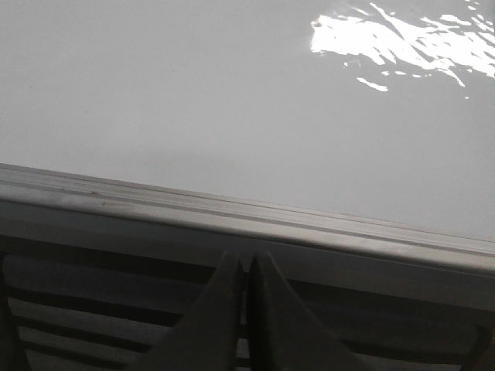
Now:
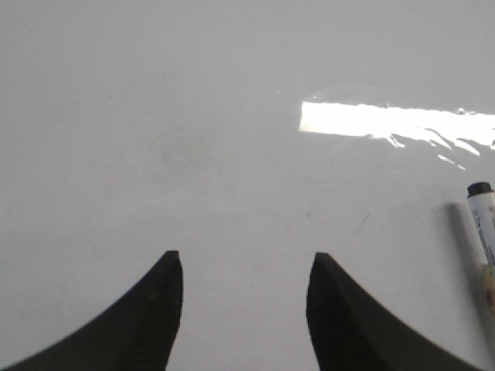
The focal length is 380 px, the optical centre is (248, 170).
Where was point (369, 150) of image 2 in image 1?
out of view
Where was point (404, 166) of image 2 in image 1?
out of view
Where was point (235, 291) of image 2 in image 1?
[268, 71]
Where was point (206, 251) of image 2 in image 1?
[236, 28]
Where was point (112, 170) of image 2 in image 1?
out of view
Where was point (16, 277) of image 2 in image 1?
[26, 45]
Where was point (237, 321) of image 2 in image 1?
[269, 101]
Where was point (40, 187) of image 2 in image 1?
out of view
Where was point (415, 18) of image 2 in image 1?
out of view
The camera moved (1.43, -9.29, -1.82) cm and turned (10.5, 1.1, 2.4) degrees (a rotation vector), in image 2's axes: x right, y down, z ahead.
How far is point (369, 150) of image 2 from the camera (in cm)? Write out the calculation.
Same point in image 1: out of view, so can't triangulate
Depth ≈ 26.9 cm
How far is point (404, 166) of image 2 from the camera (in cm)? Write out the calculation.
Same point in image 1: out of view, so can't triangulate
Depth ≈ 26.6 cm
